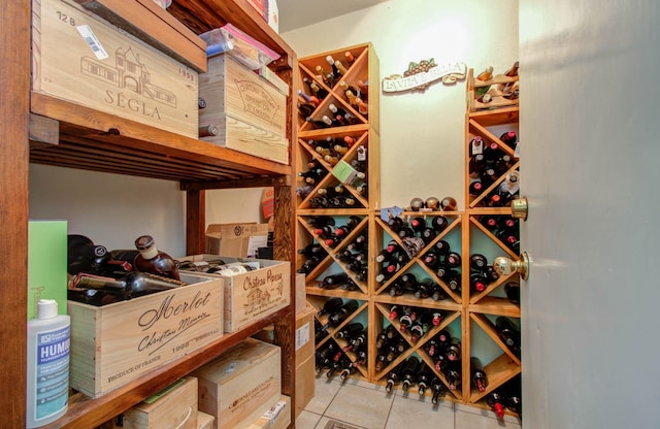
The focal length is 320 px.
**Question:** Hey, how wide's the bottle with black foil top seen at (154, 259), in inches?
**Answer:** The span of the bottle with black foil top seen at (154, 259) from edge to edge is 2.9 inches.

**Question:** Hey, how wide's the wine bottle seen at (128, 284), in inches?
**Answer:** The span of the wine bottle seen at (128, 284) from edge to edge is 2.4 inches.

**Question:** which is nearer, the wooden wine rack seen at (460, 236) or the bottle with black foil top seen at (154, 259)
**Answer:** Looking at the wooden wine rack seen at (460, 236) and the bottle with black foil top seen at (154, 259), the camera sits closer to the bottle with black foil top.

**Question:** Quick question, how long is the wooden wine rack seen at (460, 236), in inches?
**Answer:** The true length of the wooden wine rack seen at (460, 236), not its pixel size, is 89.1 inches.

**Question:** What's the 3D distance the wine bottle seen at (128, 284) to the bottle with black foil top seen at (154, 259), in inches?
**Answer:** As the crow flies, the wine bottle seen at (128, 284) to the bottle with black foil top seen at (154, 259) is 5.2 inches.

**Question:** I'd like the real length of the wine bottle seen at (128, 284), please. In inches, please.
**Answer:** Measured along its longest side, the wine bottle seen at (128, 284) is about 10.5 inches.

